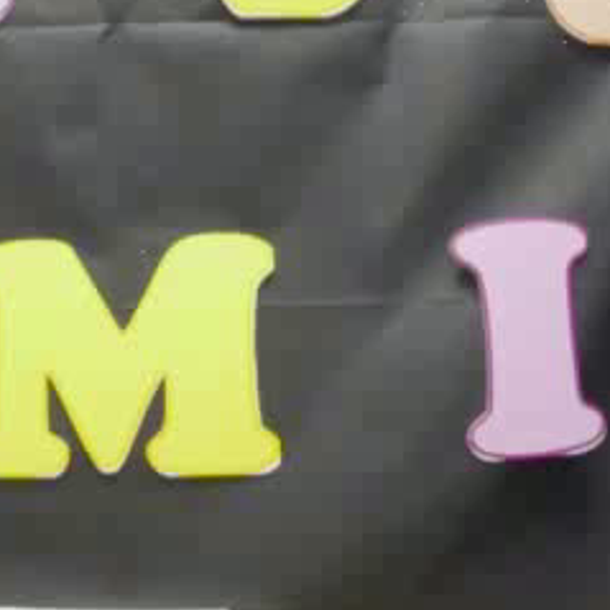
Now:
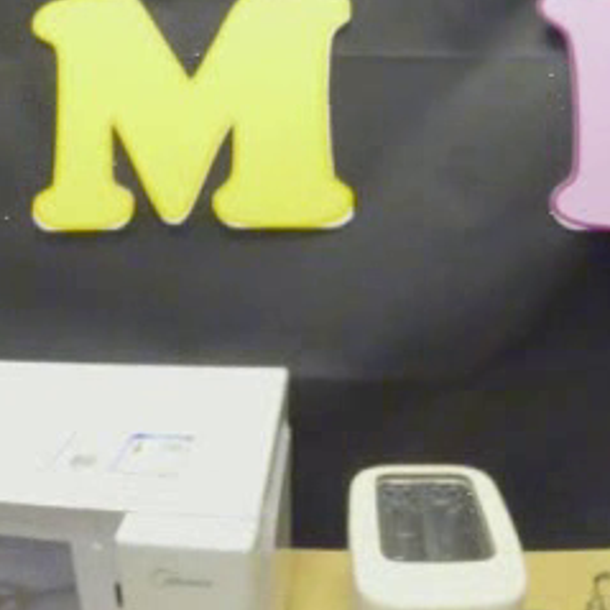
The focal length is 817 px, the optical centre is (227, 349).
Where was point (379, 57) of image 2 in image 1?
[302, 306]
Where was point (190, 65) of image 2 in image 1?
[122, 317]
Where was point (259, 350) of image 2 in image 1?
[198, 592]
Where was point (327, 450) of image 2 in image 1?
out of view
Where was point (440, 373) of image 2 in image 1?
[370, 602]
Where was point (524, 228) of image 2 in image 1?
[443, 463]
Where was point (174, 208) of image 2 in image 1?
[109, 457]
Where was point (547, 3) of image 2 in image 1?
[459, 243]
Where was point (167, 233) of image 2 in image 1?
[102, 481]
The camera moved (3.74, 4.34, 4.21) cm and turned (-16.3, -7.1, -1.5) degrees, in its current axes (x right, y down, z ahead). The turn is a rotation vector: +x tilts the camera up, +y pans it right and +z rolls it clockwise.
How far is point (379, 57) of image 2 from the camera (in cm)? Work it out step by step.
Match in image 1: (302, 306)
Lens distortion: too large to triangulate
Estimated depth ≈ 84.3 cm
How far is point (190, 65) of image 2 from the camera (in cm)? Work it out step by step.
Match in image 1: (122, 317)
Lens distortion: too large to triangulate
Estimated depth ≈ 88.2 cm
